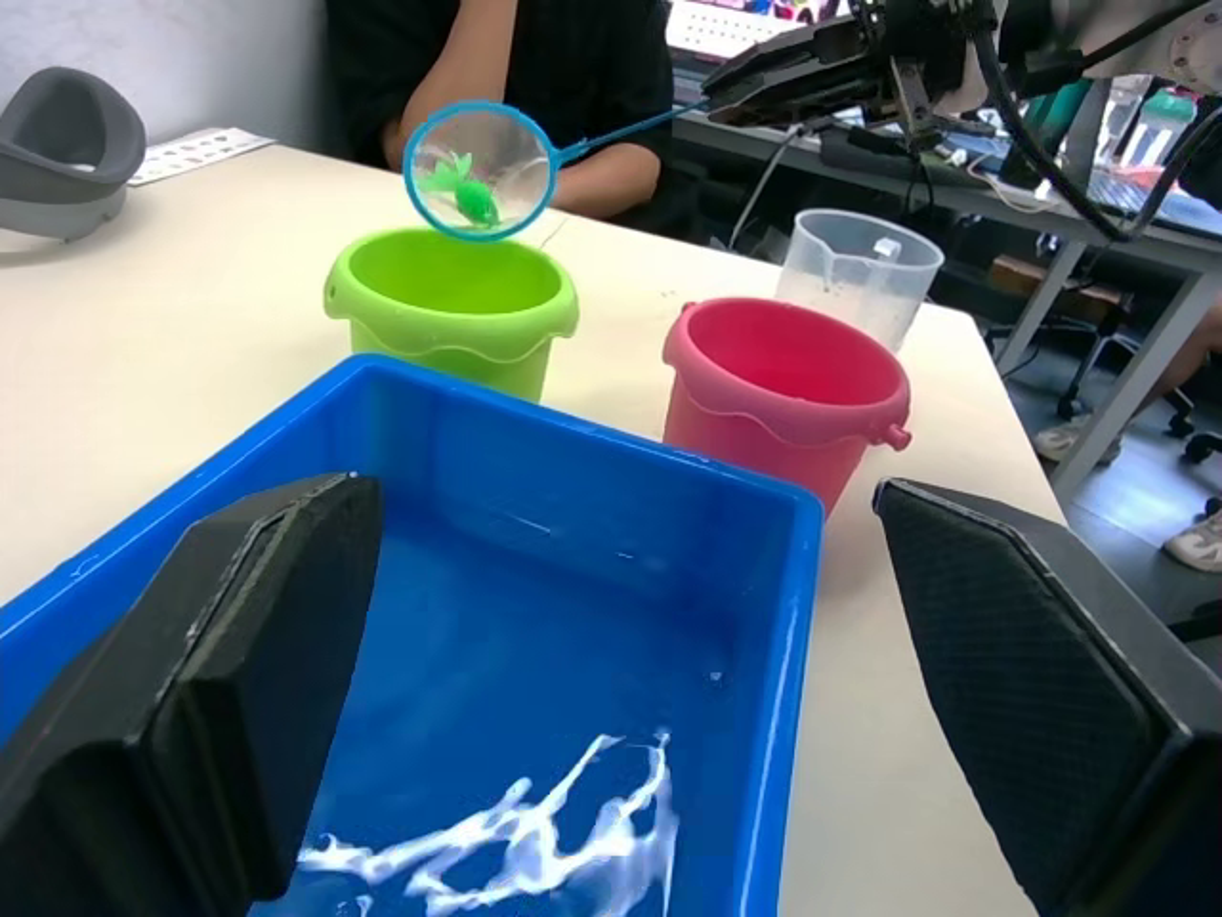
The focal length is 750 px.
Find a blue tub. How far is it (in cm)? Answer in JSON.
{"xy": [596, 593], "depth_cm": 29.3}
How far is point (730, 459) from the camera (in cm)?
31.2
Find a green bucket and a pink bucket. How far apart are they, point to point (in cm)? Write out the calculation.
Green bucket: pixel (405, 316), depth ≈ 30.9 cm
Pink bucket: pixel (812, 419), depth ≈ 28.9 cm
Offset in the image plane ≈ 16.9 cm
Depth offset = 30.9 - 28.9 = 2.0 cm
Distance = √(offset in the image plane² + depth offset²) = √(16.9² + 2.0²) = 17.0 cm
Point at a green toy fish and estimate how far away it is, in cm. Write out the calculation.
Pixel: (451, 180)
Opposite edges: (437, 166), (496, 206)
Span in pixels = √((496 - 437)² + (206 - 166)²) = 71 px
Actual span ≈ 3.1 cm
Depth = focal length · actual span / span in pixels = 750 · 3.1 / 71 = 32.7 cm
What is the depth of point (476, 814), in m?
0.210
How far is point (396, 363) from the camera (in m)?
0.288
